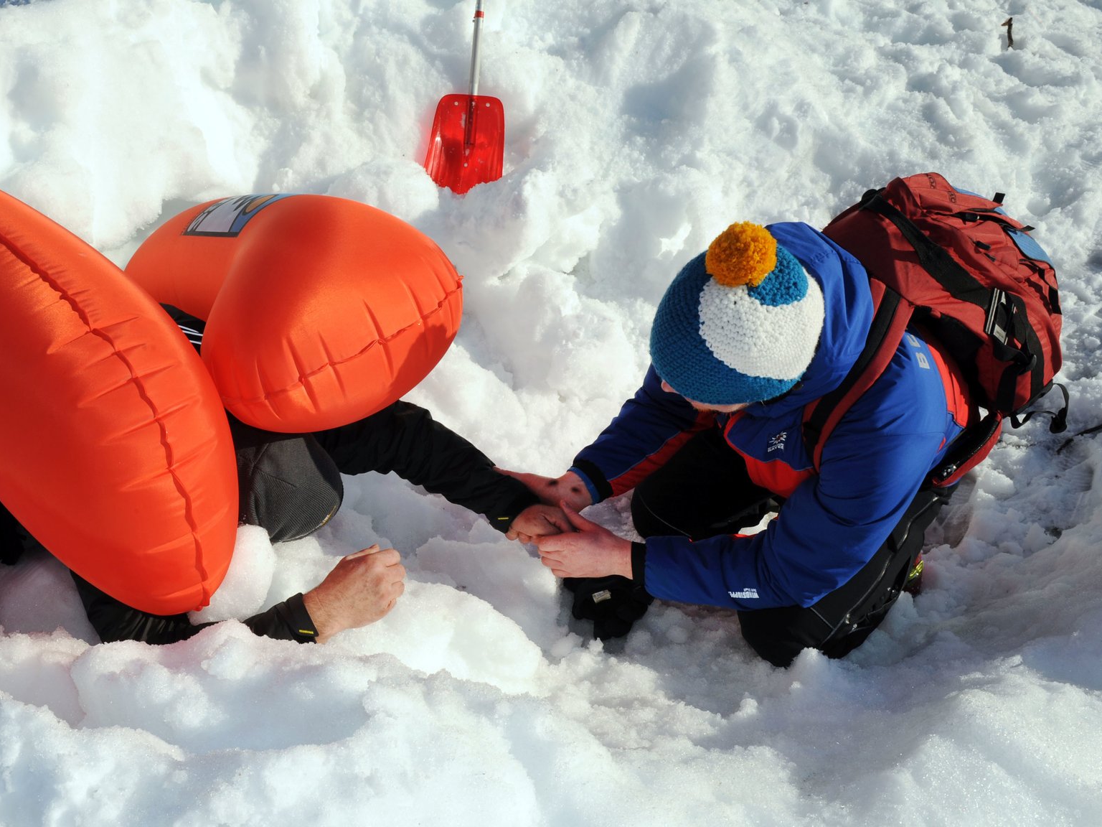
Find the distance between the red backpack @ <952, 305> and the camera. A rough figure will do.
about 5 ft

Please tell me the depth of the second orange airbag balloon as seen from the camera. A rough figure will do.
about 5 ft

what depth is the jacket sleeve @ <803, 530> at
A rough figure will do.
about 5 ft

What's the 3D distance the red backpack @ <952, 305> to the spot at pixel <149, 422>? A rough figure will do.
about 4 ft

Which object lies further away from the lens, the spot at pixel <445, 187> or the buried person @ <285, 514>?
the spot at pixel <445, 187>

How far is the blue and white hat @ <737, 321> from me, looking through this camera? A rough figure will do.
about 4 ft

